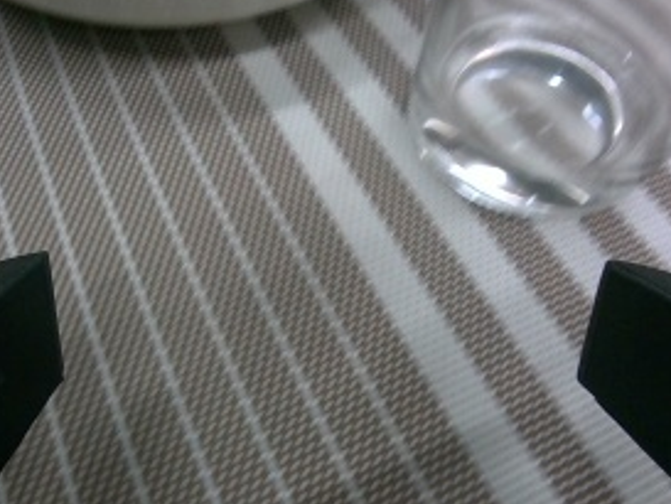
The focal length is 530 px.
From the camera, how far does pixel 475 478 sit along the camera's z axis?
0.361 feet

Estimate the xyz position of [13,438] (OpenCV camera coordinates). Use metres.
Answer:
(-0.046, 0.027, 0.070)

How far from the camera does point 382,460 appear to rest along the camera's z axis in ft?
0.358

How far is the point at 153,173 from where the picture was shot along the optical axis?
136 mm

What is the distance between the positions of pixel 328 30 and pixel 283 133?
4.5cm

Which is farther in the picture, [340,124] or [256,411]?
[340,124]

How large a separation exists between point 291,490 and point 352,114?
0.100 meters

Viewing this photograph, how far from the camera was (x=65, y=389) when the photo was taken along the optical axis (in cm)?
10.7

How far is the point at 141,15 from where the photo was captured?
0.139 m

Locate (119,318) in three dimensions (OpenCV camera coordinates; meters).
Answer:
(-0.050, 0.015, 0.116)

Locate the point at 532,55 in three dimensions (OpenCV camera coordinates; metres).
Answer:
(0.059, -0.060, 0.172)

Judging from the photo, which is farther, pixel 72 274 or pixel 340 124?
pixel 340 124

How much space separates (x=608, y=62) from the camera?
0.569 ft

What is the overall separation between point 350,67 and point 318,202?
0.050 m

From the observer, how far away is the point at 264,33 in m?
0.166

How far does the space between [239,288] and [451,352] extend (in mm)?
50

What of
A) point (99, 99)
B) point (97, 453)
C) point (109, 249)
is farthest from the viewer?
point (99, 99)

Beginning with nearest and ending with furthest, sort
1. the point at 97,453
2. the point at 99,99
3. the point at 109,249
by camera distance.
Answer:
the point at 97,453 < the point at 109,249 < the point at 99,99

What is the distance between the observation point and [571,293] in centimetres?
13.3

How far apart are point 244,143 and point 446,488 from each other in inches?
3.80

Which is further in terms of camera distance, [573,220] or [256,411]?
[573,220]

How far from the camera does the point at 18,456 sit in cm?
10.0
